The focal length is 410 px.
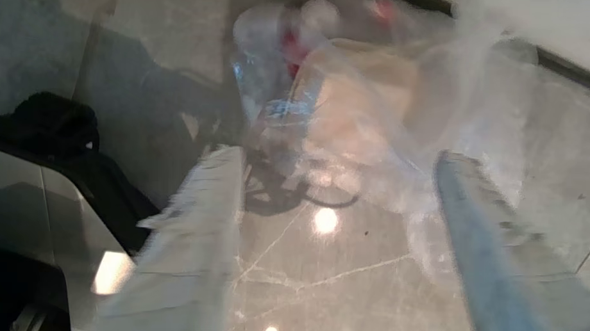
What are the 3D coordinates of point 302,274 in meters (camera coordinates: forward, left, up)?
(0.669, -0.011, -0.178)

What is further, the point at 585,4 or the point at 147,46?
the point at 147,46

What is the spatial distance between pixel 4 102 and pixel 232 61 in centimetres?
34.6

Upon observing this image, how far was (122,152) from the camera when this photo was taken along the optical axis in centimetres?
63.6

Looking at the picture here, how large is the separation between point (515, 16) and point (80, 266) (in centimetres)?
53.6

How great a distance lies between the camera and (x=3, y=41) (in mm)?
604

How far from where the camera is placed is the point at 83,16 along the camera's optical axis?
23.28 inches

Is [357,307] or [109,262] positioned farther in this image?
[357,307]

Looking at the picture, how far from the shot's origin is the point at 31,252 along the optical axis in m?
0.401

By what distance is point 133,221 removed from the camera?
436 millimetres

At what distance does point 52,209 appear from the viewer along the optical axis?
1.272 feet

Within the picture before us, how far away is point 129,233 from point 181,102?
0.826ft

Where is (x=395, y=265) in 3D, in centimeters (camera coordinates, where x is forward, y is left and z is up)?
(65.9, -16.1, -16.2)

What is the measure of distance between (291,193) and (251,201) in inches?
2.51

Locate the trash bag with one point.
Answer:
(369, 102)

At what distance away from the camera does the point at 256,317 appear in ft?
2.268

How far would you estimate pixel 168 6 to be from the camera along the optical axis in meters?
0.584
